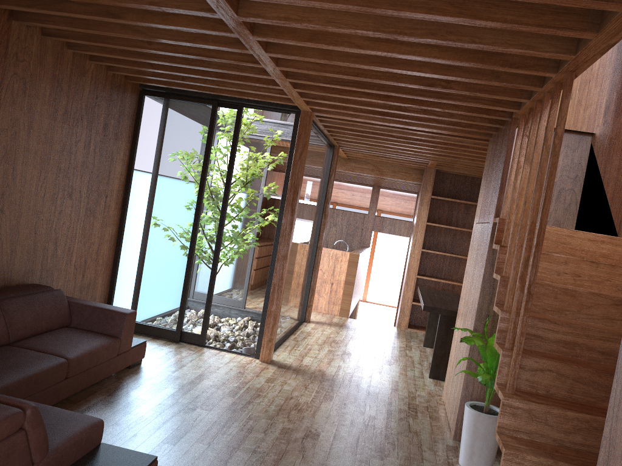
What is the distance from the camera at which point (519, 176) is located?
11.2ft

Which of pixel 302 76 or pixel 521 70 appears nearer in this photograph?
pixel 521 70

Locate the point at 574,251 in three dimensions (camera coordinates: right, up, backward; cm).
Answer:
(164, -10, -347)

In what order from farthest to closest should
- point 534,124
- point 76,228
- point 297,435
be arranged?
point 76,228, point 297,435, point 534,124

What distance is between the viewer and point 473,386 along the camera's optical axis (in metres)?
3.78

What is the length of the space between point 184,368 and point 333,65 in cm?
263

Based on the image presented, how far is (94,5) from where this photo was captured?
3.01 m

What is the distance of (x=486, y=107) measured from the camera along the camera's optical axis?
354 cm

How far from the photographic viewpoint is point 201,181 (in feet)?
16.3

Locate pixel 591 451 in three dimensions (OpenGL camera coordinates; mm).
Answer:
(1269, -1006, -2518)

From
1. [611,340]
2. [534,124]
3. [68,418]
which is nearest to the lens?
[68,418]

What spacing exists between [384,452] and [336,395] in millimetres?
967

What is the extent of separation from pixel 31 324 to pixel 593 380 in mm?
3346

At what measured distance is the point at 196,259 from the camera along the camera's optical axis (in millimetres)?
5053

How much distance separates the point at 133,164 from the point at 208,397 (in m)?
2.42

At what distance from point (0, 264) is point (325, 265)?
15.4 feet

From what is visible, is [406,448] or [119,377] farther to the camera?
[119,377]

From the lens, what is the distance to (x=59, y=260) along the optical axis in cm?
429

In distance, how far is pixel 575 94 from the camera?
5.29 metres

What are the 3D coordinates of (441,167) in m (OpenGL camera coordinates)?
(1.68, 0.94, -7.43)

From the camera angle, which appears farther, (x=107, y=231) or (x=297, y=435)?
(x=107, y=231)

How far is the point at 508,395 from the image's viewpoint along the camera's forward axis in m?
2.60

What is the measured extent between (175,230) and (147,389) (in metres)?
1.69
